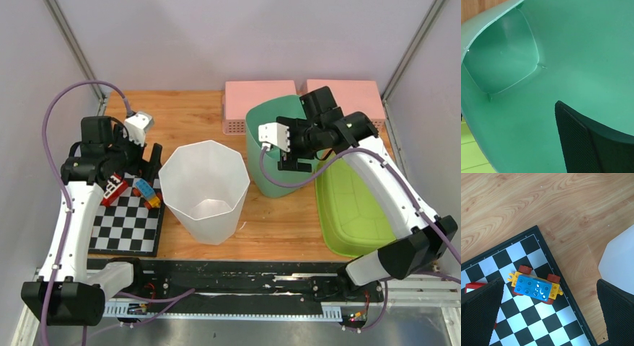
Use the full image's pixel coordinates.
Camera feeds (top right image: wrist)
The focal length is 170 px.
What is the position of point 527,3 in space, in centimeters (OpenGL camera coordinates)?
(-3.9, 16.2, -32.9)

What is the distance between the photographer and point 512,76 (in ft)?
1.31

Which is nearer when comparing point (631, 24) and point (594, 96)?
point (631, 24)

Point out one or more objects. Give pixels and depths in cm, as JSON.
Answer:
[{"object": "bin", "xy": [587, 48], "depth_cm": 28.8}]

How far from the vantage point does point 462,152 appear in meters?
0.31

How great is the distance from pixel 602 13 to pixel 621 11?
2.5 centimetres

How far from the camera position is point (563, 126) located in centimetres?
12.9

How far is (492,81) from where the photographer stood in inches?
14.76

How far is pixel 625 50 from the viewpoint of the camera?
24.1 cm

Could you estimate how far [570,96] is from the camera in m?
0.32

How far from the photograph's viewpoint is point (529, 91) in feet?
1.23

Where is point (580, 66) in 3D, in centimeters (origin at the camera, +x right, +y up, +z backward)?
(5.6, 3.5, -32.0)

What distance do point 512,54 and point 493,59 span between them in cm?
4.4

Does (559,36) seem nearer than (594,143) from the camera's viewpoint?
No

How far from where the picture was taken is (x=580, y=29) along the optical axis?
0.28 meters

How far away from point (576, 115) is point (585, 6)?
18.2cm

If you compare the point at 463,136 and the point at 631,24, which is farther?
the point at 463,136

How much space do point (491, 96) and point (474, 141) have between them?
104mm
